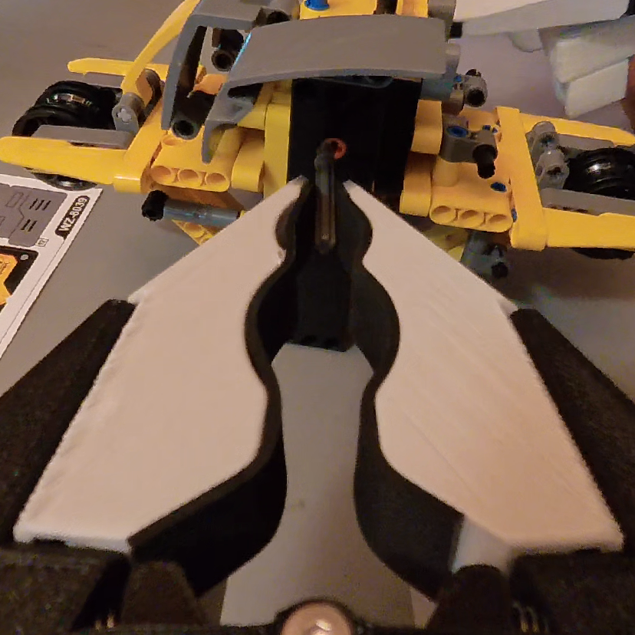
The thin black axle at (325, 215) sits 129 mm from the camera.
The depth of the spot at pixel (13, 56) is 338 mm.
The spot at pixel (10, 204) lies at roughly 262 mm from the camera.
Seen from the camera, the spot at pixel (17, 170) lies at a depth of 276 mm.
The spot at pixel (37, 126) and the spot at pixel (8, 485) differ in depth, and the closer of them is the spot at pixel (8, 485).
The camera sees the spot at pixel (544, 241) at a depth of 168 mm.
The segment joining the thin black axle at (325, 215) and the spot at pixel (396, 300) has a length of 39 mm.
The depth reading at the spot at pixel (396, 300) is 97 mm.
